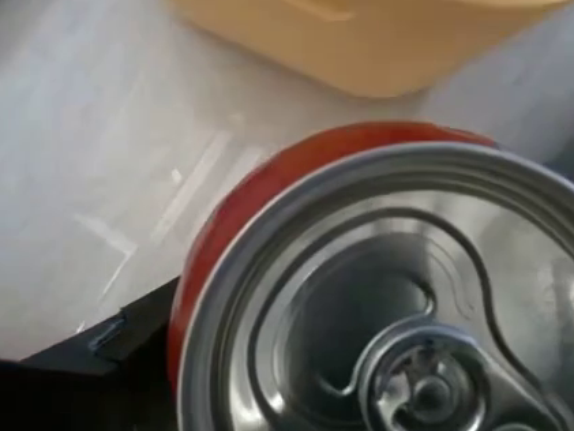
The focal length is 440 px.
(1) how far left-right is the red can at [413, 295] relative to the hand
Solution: 0.2in to the right.
